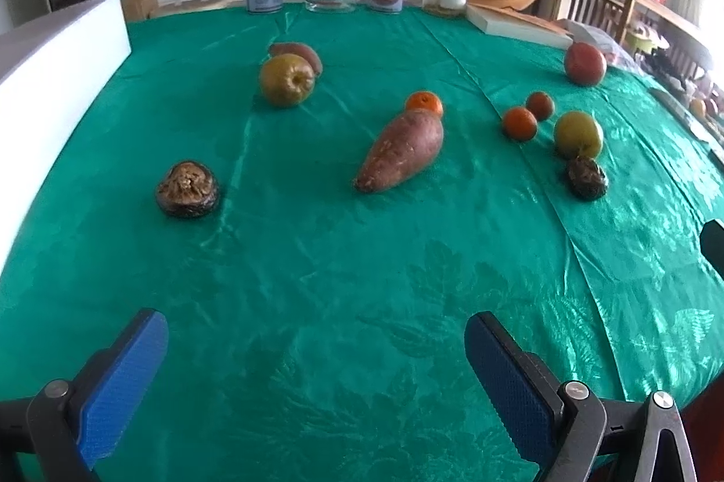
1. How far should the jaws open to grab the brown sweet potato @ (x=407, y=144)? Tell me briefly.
About 0.035 m across.
